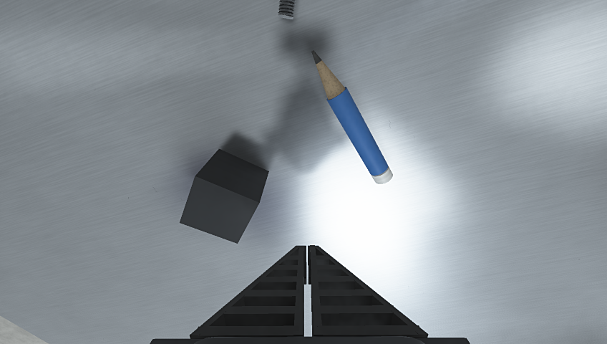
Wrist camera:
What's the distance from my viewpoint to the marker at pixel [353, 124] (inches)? 4.9 in.
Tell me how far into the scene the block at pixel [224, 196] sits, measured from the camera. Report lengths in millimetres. 122 mm.
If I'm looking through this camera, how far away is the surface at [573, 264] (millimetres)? 200 mm.
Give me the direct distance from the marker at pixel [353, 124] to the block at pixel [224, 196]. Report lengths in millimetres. 83 mm.
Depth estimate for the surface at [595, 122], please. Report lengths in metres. 0.137 m.
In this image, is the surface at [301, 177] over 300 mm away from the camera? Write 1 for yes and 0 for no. 0
